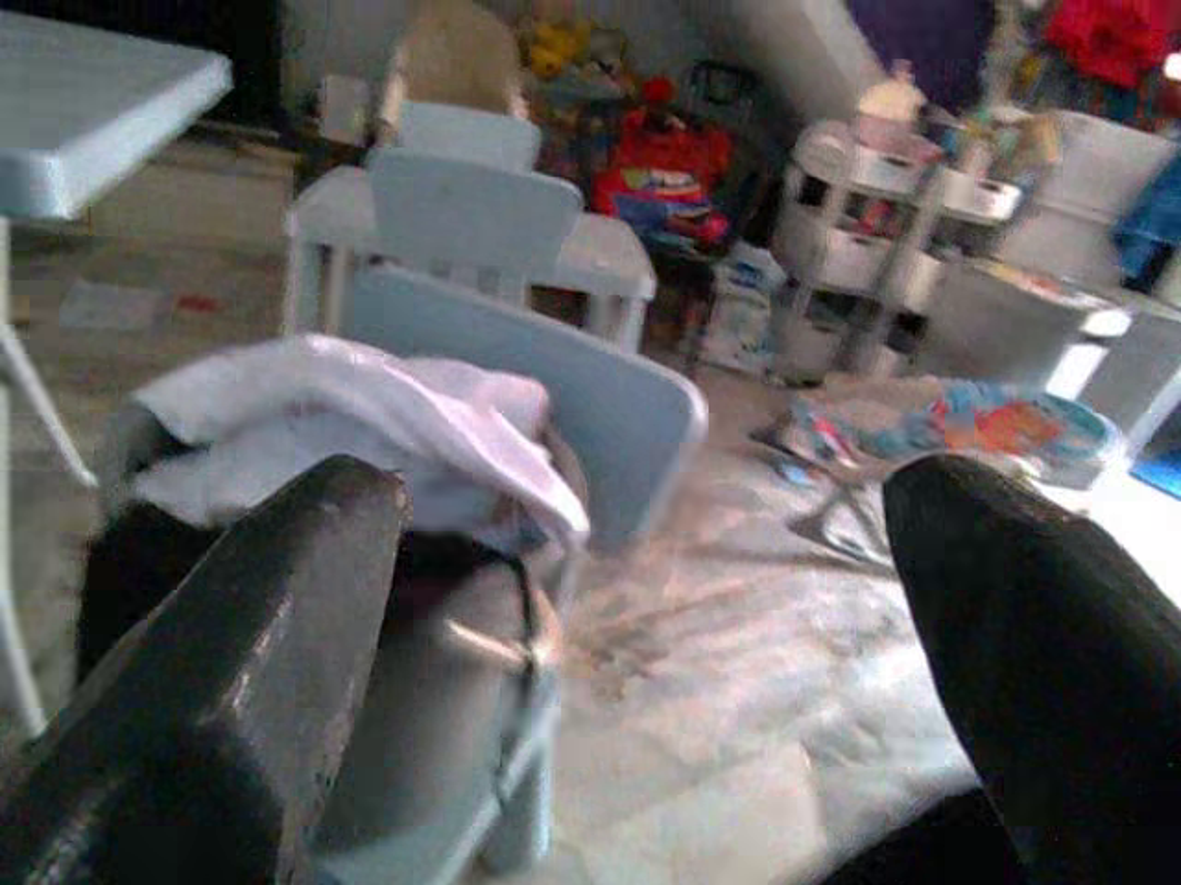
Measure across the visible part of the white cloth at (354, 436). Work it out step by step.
Actual span ≈ 26.2 cm
Opposite edges: (163, 424), (544, 449)
Span in pixels = sqrt((544 - 163)^2 + (449 - 424)^2) = 382 px
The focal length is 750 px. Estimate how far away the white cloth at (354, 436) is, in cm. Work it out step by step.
Depth = focal length * actual span / span in pixels = 750 * 26.2 / 382 = 51.4 cm
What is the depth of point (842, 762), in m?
1.120
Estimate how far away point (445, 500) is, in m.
0.464
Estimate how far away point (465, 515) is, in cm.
46.9
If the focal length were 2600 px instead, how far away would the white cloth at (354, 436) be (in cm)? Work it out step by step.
Depth = focal length * actual span / span in pixels = 2600 * 26.2 / 382 = 178.3 cm
